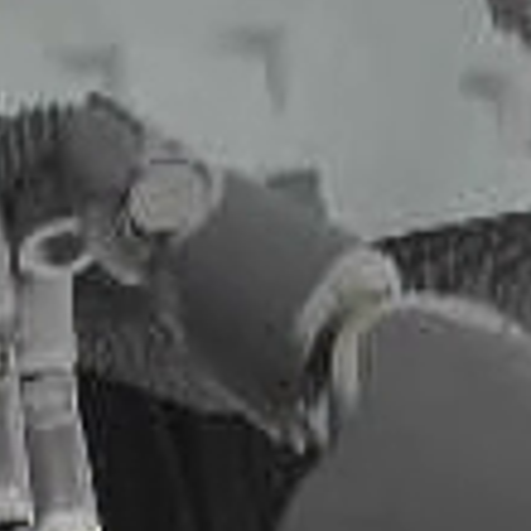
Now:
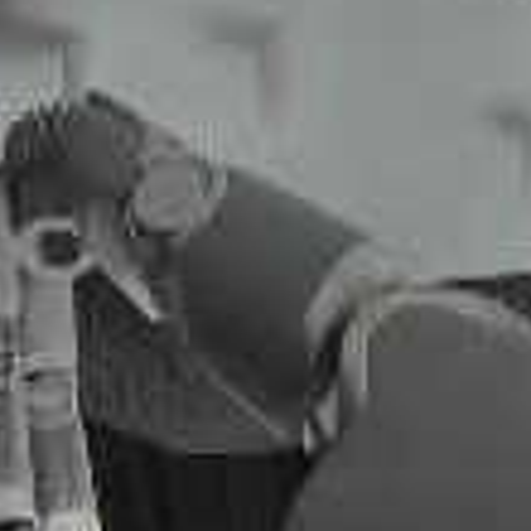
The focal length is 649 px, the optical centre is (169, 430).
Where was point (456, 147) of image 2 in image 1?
[436, 110]
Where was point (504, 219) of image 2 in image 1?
[487, 167]
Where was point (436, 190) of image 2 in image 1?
[423, 147]
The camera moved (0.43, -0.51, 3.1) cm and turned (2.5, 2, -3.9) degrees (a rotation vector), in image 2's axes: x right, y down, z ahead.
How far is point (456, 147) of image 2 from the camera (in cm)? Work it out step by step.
Same point in image 1: (436, 110)
Lens distortion: too large to triangulate
Estimated depth ≈ 15.9 cm
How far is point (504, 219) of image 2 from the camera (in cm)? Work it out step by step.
Same point in image 1: (487, 167)
Lens distortion: too large to triangulate
Estimated depth ≈ 19.6 cm
